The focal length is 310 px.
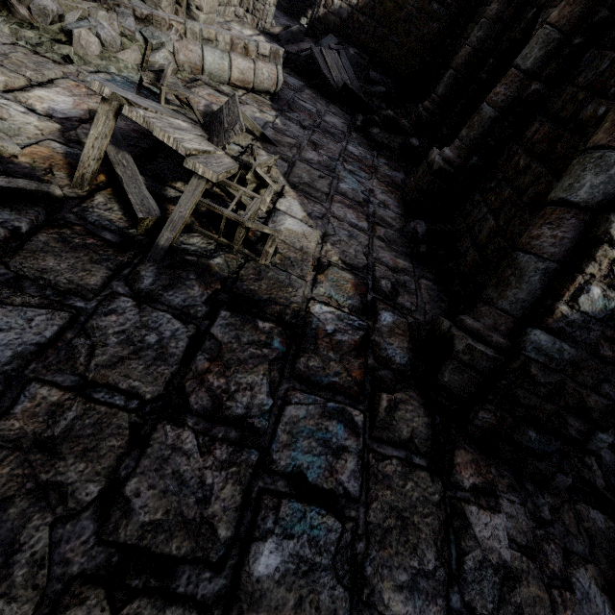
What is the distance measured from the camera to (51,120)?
412 cm

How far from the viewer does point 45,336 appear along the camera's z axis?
2.48 m

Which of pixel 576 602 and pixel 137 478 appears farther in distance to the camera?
pixel 576 602

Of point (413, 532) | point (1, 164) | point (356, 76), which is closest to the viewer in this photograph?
point (413, 532)

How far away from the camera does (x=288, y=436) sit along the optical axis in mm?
2760

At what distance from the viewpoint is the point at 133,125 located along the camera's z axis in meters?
4.85

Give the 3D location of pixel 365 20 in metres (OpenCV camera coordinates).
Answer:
(2.36, -11.66, 12.50)

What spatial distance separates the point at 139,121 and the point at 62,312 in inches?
82.8

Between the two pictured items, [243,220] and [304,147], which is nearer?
[243,220]

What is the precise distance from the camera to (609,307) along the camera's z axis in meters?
3.11

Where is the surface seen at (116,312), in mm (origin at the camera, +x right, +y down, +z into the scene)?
(-1758, 49, 2834)

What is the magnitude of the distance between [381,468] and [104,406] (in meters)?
2.46

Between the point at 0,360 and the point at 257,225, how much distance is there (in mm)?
2579

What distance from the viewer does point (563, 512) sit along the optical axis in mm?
3494

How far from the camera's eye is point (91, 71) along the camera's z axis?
537 centimetres

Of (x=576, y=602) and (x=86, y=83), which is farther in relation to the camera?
(x=86, y=83)

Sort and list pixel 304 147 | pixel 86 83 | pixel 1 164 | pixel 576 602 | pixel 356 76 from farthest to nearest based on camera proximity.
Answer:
pixel 356 76
pixel 304 147
pixel 86 83
pixel 1 164
pixel 576 602

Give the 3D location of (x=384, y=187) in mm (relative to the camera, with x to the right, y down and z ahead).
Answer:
(1943, -3005, 7723)

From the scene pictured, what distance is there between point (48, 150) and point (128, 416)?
3.56m

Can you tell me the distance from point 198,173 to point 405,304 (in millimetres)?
3415

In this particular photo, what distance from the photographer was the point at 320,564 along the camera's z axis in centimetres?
227

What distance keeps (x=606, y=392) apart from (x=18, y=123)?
754 centimetres

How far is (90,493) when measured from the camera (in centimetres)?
202
